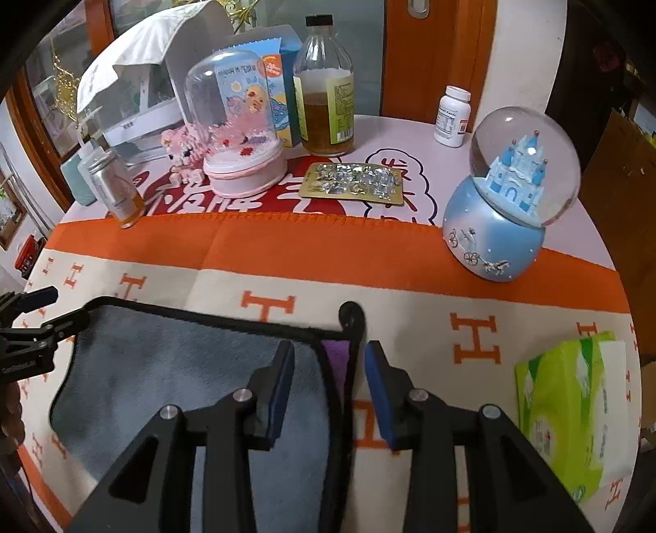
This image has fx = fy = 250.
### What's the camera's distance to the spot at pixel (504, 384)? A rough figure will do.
0.15 m

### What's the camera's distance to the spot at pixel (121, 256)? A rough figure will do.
0.24 m

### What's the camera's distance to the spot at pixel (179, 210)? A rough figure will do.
0.28 m

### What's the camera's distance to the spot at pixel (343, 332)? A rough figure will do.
0.17 m

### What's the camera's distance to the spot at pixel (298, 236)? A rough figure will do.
0.24 m

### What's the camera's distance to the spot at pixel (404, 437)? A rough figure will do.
0.06 m

